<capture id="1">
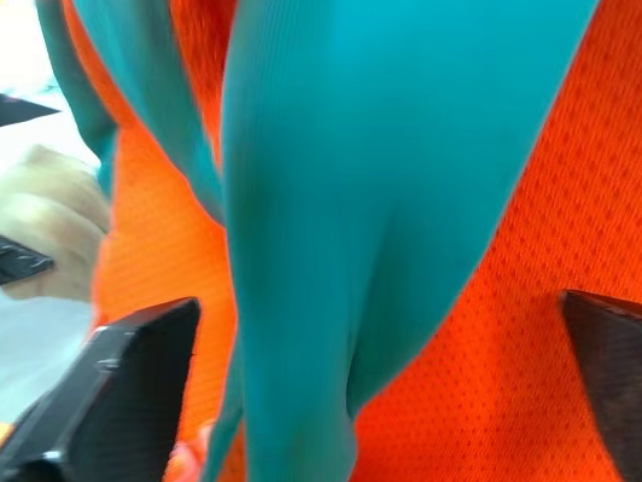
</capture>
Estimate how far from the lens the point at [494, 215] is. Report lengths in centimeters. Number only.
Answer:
8.4
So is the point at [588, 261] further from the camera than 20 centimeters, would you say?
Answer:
No.
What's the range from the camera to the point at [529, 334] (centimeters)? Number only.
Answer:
9.5
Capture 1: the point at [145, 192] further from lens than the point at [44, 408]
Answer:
Yes.
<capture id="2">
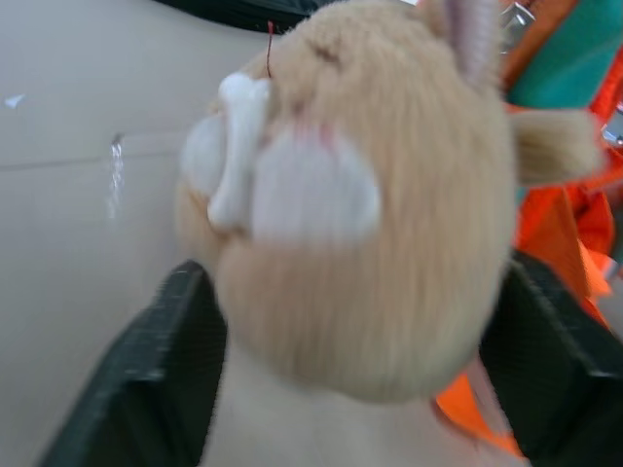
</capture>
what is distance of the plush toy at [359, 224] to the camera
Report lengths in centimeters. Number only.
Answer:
6.1
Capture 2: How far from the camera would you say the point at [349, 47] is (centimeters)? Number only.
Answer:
7.0
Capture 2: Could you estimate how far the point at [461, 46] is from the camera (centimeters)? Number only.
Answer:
6.8
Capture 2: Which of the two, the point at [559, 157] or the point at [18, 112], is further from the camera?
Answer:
point at [18, 112]
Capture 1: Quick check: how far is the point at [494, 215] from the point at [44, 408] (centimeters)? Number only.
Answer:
7.5
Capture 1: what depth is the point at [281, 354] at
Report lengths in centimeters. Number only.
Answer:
8.3
